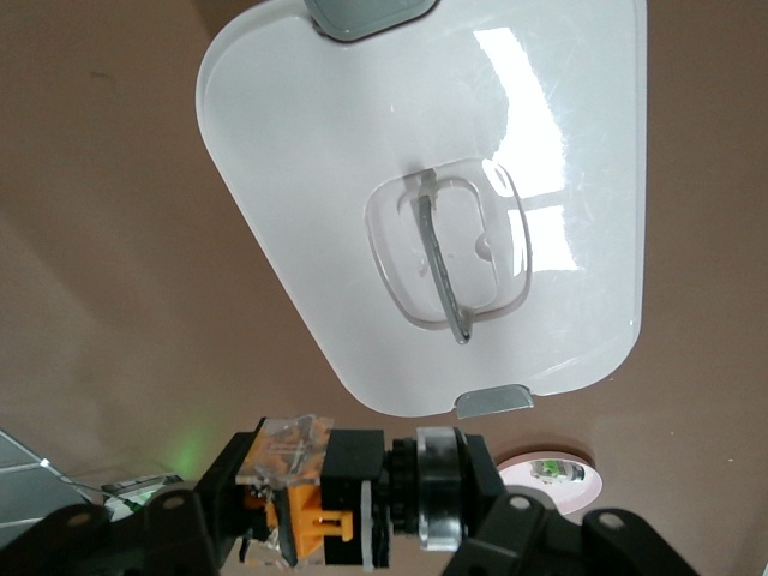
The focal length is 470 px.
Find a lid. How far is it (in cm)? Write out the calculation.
Pixel: (433, 174)
Opposite edges: (240, 208), (643, 208)
Apparent size = 643 - 240 = 403 px
Actual size ≈ 24.4 cm
Distance = focal length * actual size / apparent size = 470 * 24.4 / 403 = 28.5 cm
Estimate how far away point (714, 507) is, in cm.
79.6
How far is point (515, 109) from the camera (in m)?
0.242
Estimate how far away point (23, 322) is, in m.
0.568
